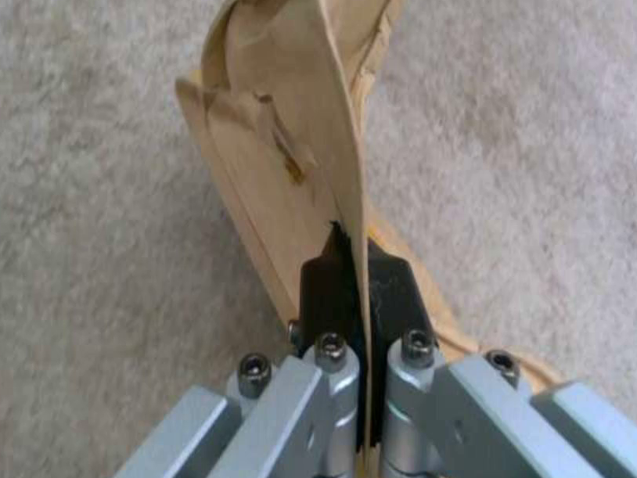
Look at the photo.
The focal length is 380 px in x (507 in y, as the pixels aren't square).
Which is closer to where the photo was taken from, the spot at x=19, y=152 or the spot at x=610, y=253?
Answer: The spot at x=19, y=152 is nearer the lens.
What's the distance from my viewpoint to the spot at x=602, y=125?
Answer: Approximately 34.2 centimetres.
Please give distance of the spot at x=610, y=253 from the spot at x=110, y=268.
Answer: Roughly 33.0 centimetres.
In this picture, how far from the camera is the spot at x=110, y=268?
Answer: Around 14.7 centimetres.
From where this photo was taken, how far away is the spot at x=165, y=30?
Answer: It's roughly 19.2 centimetres from the lens.
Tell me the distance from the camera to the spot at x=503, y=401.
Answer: 7.1 centimetres from the camera.
